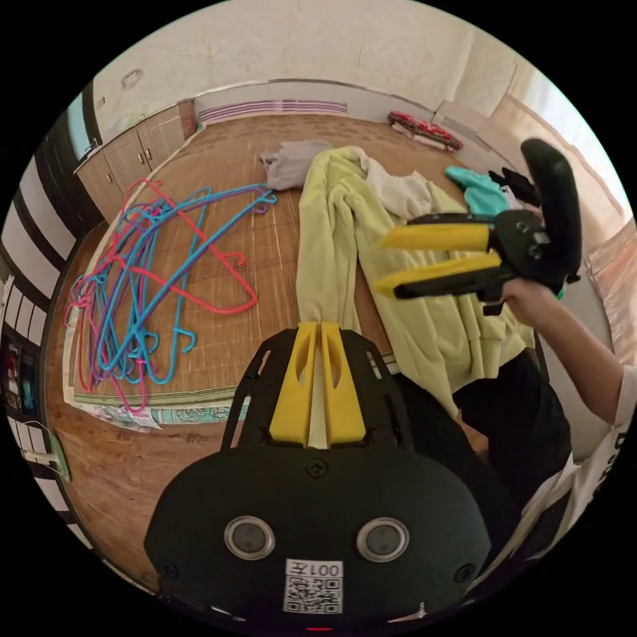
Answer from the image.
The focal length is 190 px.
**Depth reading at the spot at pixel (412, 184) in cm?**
41.2 centimetres.

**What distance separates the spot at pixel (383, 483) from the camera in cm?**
4.1 centimetres.

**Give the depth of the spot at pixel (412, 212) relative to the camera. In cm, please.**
33.8 centimetres.

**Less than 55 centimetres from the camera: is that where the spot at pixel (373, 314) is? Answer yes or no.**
Yes.

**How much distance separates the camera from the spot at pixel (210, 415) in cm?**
19.9 centimetres.

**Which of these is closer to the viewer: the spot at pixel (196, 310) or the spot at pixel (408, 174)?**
The spot at pixel (196, 310).

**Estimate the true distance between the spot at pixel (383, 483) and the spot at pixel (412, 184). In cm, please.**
63.0 centimetres.

